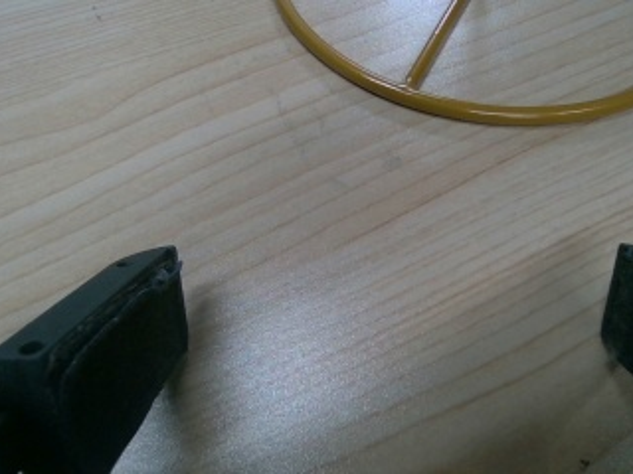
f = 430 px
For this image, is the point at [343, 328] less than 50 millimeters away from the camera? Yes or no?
no
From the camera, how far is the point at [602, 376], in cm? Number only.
10.1
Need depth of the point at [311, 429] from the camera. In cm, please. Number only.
10.3
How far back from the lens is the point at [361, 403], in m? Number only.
0.105
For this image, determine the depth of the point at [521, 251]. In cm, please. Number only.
11.7
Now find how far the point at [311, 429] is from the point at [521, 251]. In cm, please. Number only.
7.4
